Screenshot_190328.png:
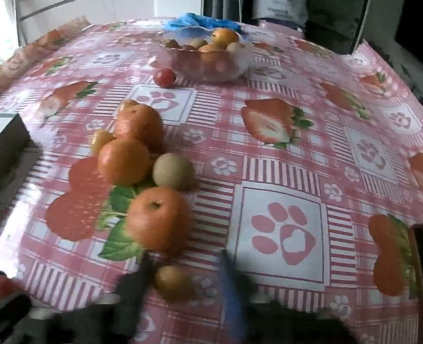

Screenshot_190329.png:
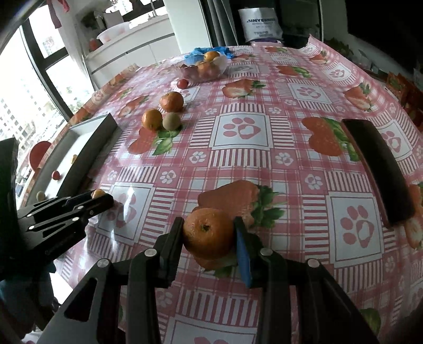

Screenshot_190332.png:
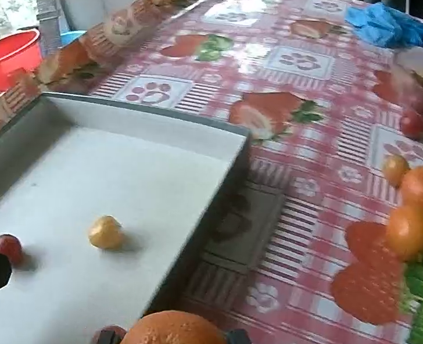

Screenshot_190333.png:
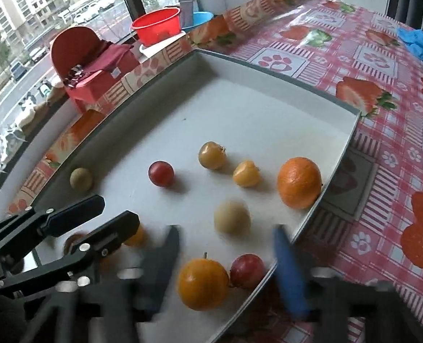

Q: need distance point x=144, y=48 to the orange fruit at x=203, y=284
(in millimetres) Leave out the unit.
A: 1463
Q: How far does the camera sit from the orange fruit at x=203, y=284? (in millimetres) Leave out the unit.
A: 119
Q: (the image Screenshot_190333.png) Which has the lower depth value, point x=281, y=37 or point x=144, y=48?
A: point x=281, y=37
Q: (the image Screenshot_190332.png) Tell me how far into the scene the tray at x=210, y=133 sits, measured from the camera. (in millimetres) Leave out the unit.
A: 264
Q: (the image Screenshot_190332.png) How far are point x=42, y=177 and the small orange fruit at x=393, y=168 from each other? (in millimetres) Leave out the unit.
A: 278
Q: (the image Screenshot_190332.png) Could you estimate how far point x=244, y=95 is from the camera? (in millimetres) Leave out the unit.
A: 347
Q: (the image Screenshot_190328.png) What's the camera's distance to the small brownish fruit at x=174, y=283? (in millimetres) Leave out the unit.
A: 96
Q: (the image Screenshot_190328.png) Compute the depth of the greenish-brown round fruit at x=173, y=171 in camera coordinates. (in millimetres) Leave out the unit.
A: 136
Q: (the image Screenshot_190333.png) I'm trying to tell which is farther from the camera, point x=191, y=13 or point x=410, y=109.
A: point x=191, y=13
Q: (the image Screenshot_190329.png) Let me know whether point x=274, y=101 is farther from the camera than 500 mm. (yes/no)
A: No
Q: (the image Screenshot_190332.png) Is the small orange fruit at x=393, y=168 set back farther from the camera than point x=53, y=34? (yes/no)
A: No
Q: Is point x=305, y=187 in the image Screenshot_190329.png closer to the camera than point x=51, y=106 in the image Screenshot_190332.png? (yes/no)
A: Yes
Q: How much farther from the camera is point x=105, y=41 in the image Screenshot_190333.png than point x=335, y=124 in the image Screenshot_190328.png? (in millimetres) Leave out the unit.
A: 776
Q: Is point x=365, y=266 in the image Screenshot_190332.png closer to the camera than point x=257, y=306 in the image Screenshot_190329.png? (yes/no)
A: No
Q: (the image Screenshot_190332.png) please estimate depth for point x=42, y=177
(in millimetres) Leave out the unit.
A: 274
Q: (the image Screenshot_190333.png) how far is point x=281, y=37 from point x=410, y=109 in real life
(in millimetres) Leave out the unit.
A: 229
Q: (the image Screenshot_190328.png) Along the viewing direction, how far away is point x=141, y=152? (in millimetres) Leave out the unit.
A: 138
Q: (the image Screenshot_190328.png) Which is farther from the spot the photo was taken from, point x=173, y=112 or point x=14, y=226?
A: point x=173, y=112
